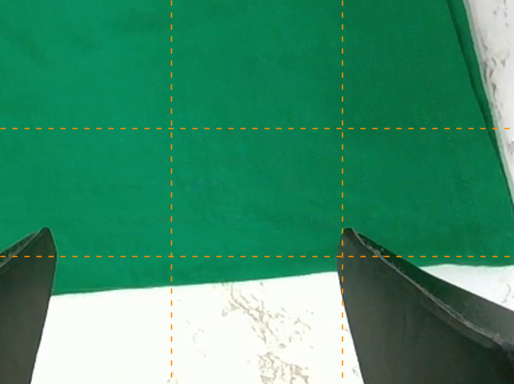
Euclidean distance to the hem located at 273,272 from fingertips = 12.3 cm
